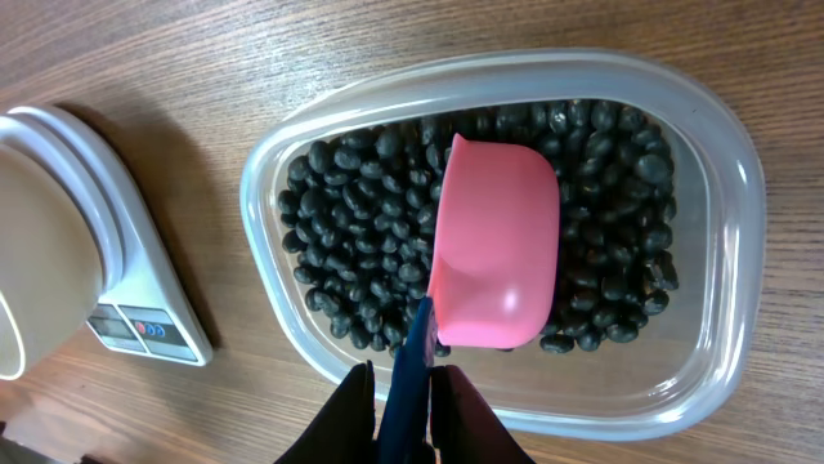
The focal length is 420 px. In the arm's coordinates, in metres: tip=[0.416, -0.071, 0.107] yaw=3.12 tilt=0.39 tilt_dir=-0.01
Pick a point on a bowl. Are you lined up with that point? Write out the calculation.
Bowl: pixel (648, 406)
Spot straight below the gripper: (454, 299)
Offset right in the picture ≈ 0.060 m
Offset up in the picture ≈ -0.029 m
Picture right, in the arm's axes = (cos(yaw), sin(yaw)) = (cos(3.12), sin(3.12)) = (-1.000, 0.022)
Picture up, in the arm's axes = (-sin(yaw), cos(yaw)) = (-0.022, -1.000)
Move = offset right * picture right + offset up * picture up = 0.060 * (-1.000, 0.022) + (-0.029) * (-0.022, -1.000) = (-0.059, 0.030) m
Goal = tip + move = (0.416, -0.071) + (-0.059, 0.030) = (0.357, -0.041) m
Distance to move = sqrt((-0.059)^2 + 0.030^2) = 0.066 m
Lined up (within 0.02 m)? 0.066 >= 0.02, so no
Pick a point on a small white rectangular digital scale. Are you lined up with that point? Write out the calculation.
Small white rectangular digital scale: pixel (142, 322)
Spot straight below the gripper: (454, 299)
Offset right in the picture ≈ -0.282 m
Offset up in the picture ≈ -0.141 m
Picture right, in the arm's axes = (cos(yaw), sin(yaw)) = (cos(3.12), sin(3.12)) = (-1.000, 0.022)
Picture up, in the arm's axes = (-sin(yaw), cos(yaw)) = (-0.022, -1.000)
Move = offset right * picture right + offset up * picture up = -0.282 * (-1.000, 0.022) + (-0.141) * (-0.022, -1.000) = (0.285, 0.135) m
Goal = tip + move = (0.416, -0.071) + (0.285, 0.135) = (0.701, 0.064) m
Distance to move = sqrt(0.285^2 + 0.135^2) = 0.315 m
Lined up (within 0.02 m)? 0.315 >= 0.02, so no
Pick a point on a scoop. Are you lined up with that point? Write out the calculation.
Scoop: pixel (496, 232)
Spot straight below the gripper: (454, 299)
Offset right in the picture ≈ 0.009 m
Offset up in the picture ≈ 0.018 m
Picture right, in the arm's axes = (cos(yaw), sin(yaw)) = (cos(3.12), sin(3.12)) = (-1.000, 0.022)
Picture up, in the arm's axes = (-sin(yaw), cos(yaw)) = (-0.022, -1.000)
Move = offset right * picture right + offset up * picture up = 0.009 * (-1.000, 0.022) + 0.018 * (-0.022, -1.000) = (-0.009, -0.018) m
Goal = tip + move = (0.416, -0.071) + (-0.009, -0.018) = (0.407, -0.089) m
Distance to move = sqrt((-0.009)^2 + (-0.018)^2) = 0.02012 m
Lined up (within 0.02 m)? 0.02012 >= 0.02, so no
